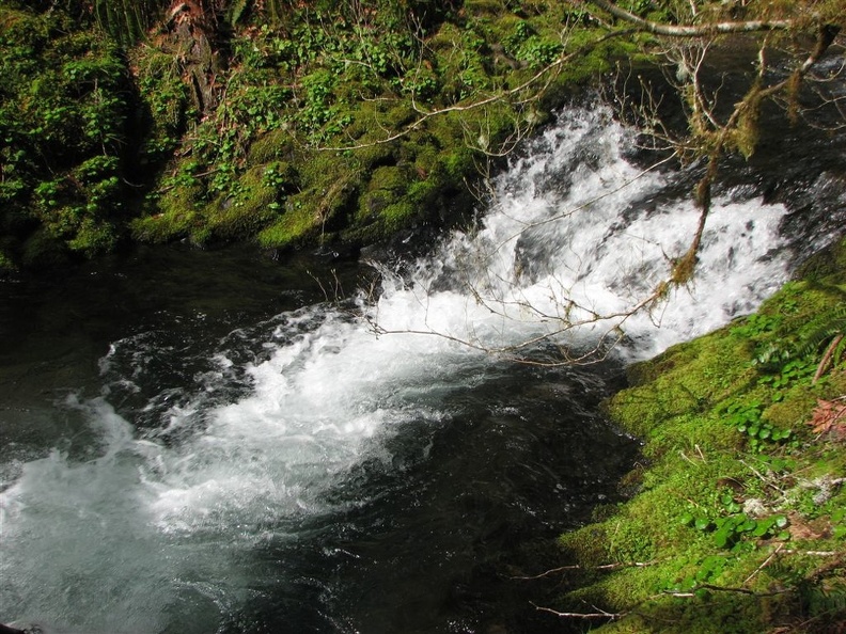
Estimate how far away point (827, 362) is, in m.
4.58
